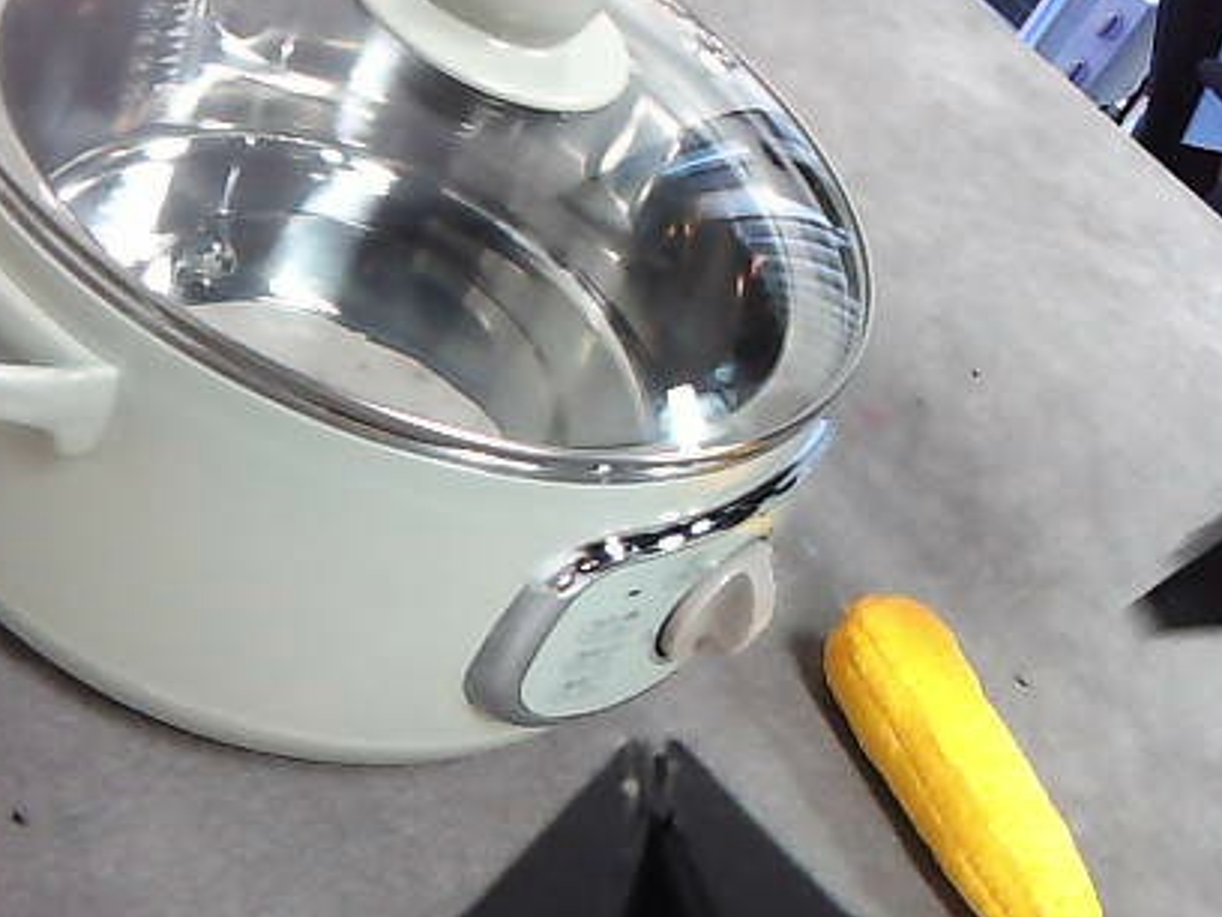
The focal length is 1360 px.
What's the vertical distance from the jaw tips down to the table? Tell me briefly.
The fingertips are 21.9cm off the table.
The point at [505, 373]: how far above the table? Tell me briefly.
The point at [505, 373] is 3.5cm above the table.
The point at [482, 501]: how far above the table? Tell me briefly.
Measured up from the table, the point at [482, 501] is at 12.8cm.
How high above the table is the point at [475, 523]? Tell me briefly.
Relative to the table, the height of the point at [475, 523] is 12.1cm.
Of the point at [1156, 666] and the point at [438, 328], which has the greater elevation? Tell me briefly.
Of the point at [1156, 666] and the point at [438, 328], the point at [438, 328] is higher.
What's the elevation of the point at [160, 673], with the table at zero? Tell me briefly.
Measured up from the table, the point at [160, 673] is at 4.4cm.
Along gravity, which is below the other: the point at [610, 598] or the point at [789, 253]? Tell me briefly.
Of the point at [610, 598] and the point at [789, 253], the point at [610, 598] is lower.
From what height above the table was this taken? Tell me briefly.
The camera is 32.3cm above the table.
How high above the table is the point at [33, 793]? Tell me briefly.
Measured up from the table, the point at [33, 793] is at 0.0cm.
